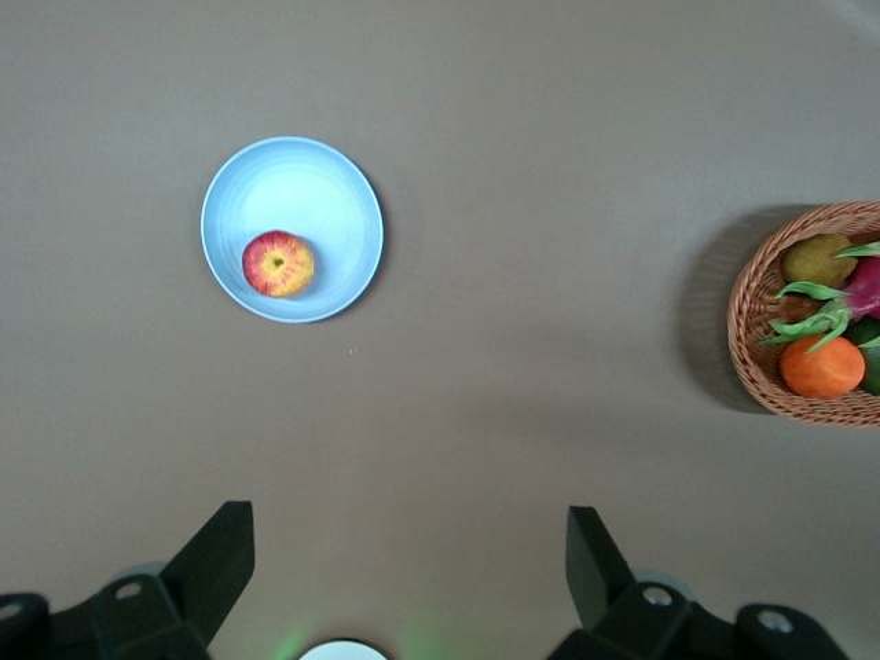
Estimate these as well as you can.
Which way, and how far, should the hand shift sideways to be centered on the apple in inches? left: 6.4
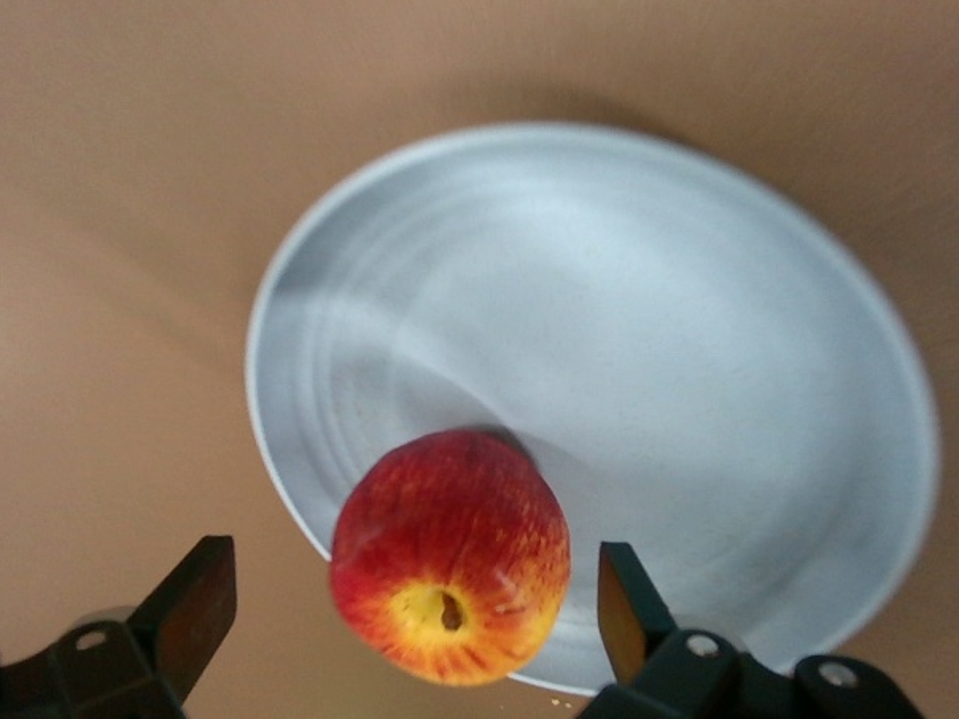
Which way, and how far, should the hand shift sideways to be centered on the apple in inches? right: 0.3
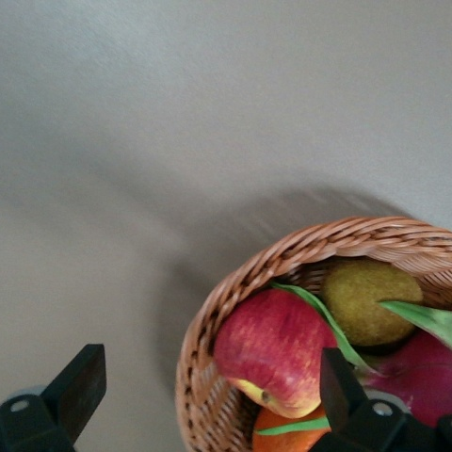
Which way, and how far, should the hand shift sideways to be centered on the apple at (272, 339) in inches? right: 1.2
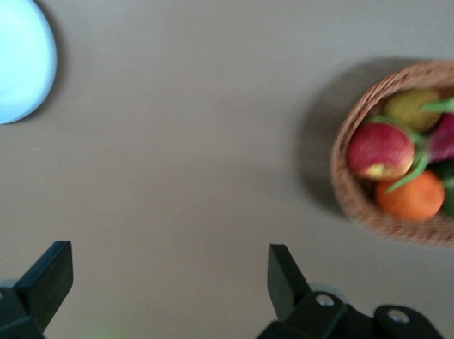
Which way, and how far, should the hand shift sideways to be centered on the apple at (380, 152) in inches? right: 9.2
